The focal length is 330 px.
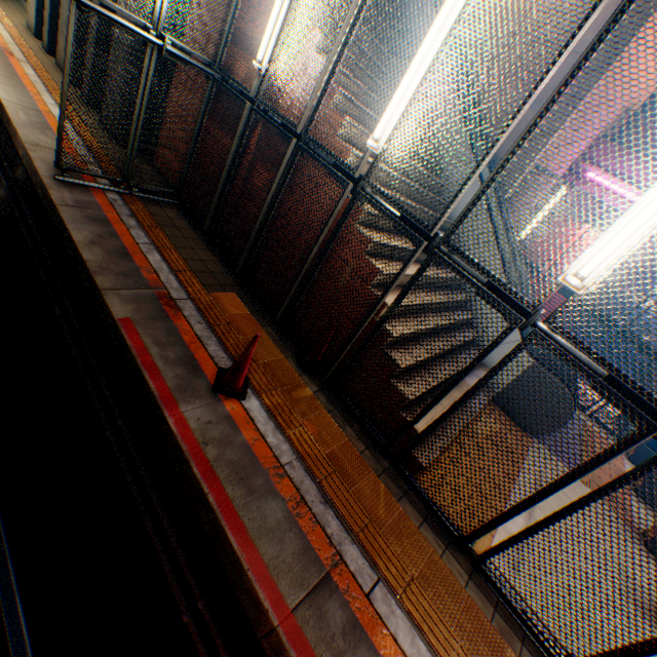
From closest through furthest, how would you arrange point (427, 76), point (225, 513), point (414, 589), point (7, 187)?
point (225, 513)
point (414, 589)
point (427, 76)
point (7, 187)

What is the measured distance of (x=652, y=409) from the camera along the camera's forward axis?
8.91 feet

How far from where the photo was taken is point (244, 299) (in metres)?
5.53

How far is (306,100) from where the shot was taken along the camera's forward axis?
15.9ft

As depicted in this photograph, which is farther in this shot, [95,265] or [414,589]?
[95,265]

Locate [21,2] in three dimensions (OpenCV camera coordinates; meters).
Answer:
(-12.72, -13.49, 13.59)

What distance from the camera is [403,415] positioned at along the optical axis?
4.35 m

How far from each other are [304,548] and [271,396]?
171cm

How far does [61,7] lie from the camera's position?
31.7 feet

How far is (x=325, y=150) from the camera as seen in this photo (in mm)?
4387

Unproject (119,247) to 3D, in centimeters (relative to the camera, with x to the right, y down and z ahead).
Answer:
(-312, -120, 490)

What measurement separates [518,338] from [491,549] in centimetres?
465

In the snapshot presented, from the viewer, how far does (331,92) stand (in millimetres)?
4562

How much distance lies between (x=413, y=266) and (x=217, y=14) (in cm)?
575

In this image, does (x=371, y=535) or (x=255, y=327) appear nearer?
(x=371, y=535)

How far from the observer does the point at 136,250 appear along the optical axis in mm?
5043

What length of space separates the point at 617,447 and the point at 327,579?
2759 mm

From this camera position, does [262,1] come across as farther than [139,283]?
Yes

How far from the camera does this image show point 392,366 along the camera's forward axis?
4074 millimetres

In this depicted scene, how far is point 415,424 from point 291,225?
3.33 meters

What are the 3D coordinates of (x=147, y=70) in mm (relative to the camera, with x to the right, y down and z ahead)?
(-2902, -4135, 5262)

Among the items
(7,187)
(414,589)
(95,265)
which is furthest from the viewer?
(7,187)

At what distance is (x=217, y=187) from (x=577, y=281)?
5.64m
